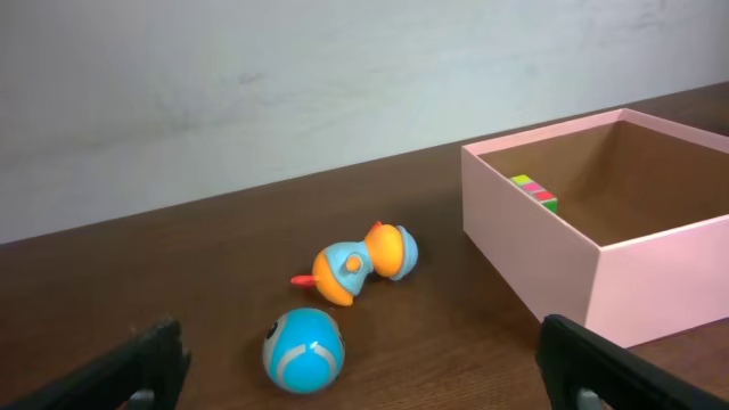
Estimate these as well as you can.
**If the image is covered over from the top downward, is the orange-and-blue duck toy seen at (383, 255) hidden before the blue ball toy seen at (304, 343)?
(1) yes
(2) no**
(1)

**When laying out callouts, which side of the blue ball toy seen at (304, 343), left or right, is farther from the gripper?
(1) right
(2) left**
(2)

